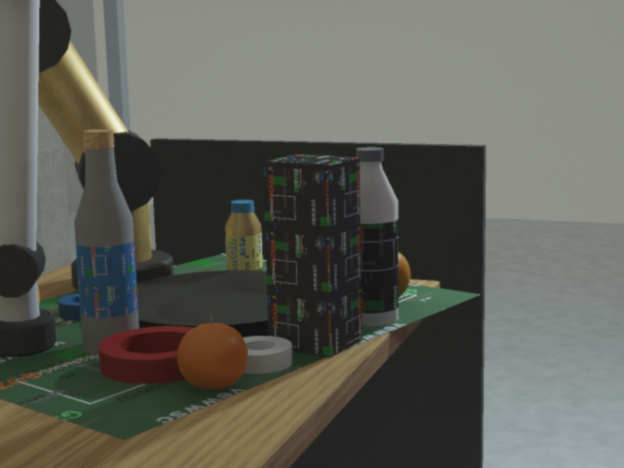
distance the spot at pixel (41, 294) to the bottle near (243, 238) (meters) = 0.27
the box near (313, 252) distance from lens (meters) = 1.07
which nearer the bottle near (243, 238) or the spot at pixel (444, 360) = bottle near (243, 238)
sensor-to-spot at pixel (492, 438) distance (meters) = 2.67
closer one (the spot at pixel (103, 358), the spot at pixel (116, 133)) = spot at pixel (103, 358)
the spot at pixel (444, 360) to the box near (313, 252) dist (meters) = 0.67
